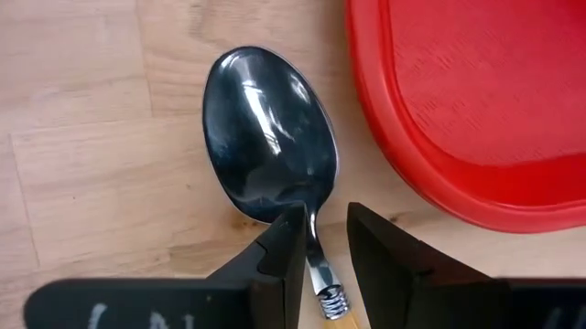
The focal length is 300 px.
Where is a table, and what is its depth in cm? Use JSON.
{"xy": [82, 164], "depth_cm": 10.1}
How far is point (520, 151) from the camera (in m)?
0.11
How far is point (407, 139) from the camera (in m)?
0.10
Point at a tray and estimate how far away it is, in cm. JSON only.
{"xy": [476, 100], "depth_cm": 10.8}
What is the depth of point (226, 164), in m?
0.10
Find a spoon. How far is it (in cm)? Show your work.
Pixel: (273, 160)
Edges: (238, 208), (337, 159)
Size in pixels = √((337 − 238)² + (208 − 159)²) = 110 px
True size ≈ 3.8 cm
Distance from the camera = focal length × true size ÷ size in pixels = 300 × 3.8 ÷ 110 = 10.4 cm
